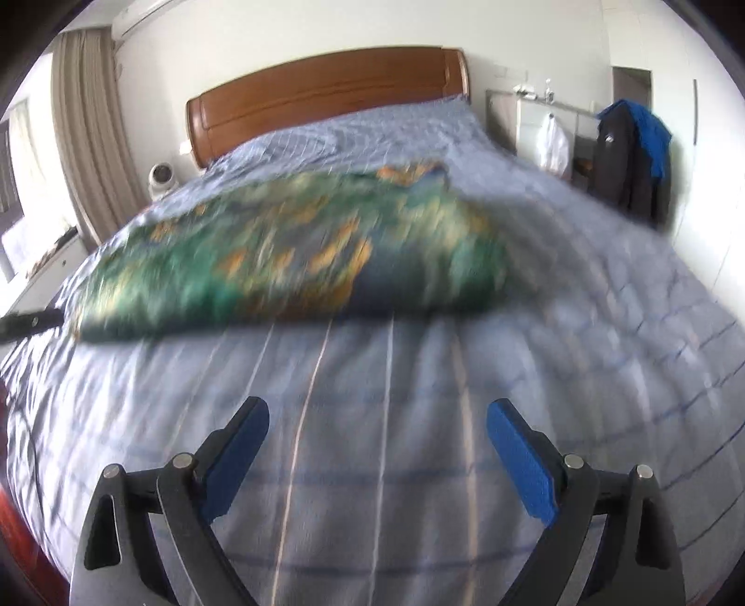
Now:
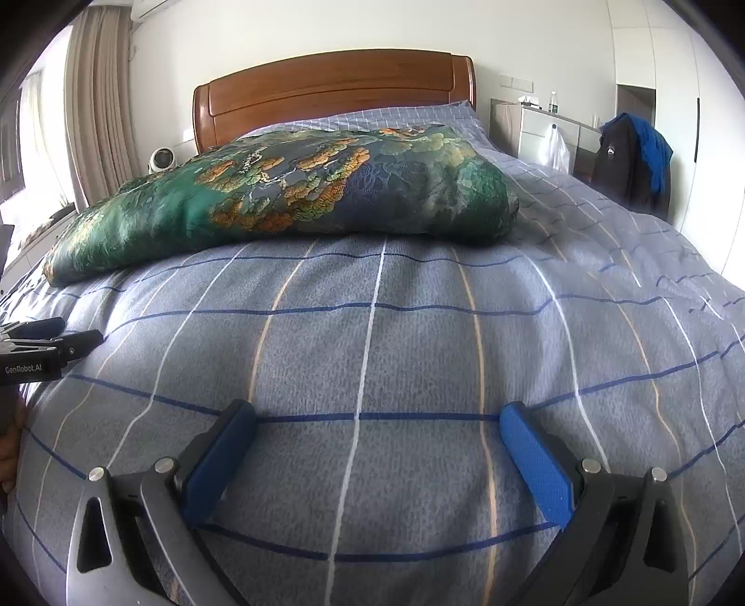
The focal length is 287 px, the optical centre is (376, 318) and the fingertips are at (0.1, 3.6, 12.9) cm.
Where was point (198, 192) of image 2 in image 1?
[221, 281]
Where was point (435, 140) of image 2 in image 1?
[430, 216]
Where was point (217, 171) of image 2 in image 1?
[235, 261]
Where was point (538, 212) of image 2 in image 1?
[531, 254]
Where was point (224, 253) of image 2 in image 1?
[254, 336]
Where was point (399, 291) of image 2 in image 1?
[406, 382]
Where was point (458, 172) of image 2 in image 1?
[452, 256]
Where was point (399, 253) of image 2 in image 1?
[404, 339]
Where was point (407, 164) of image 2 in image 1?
[406, 256]
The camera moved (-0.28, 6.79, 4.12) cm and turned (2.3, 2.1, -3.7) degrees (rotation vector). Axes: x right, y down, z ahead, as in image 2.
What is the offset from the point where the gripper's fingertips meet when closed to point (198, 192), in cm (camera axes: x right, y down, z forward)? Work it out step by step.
Match in image 1: (221, 281)
Lens distortion: too large to triangulate
Estimated depth ≈ 17.7 cm
Right of the camera ≈ -14.0 cm
Down from the camera ≈ -9.9 cm
From the fingertips = (right, down, depth) - fingertips = (-14.0, -9.9, 17.7) - (0.1, 3.6, 12.9) = (-14.1, -13.5, 4.8) cm
Is that point where the fingertips would close? no
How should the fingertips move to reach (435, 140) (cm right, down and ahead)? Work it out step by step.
Match in image 1: (430, 216)
Lens distortion: too large to triangulate
Estimated depth ≈ 20.4 cm
Right of the camera ≈ 4.9 cm
Down from the camera ≈ -15.1 cm
From the fingertips = (right, down, depth) - fingertips = (4.9, -15.1, 20.4) - (0.1, 3.6, 12.9) = (4.8, -18.7, 7.5) cm
Is that point where the fingertips would close? no
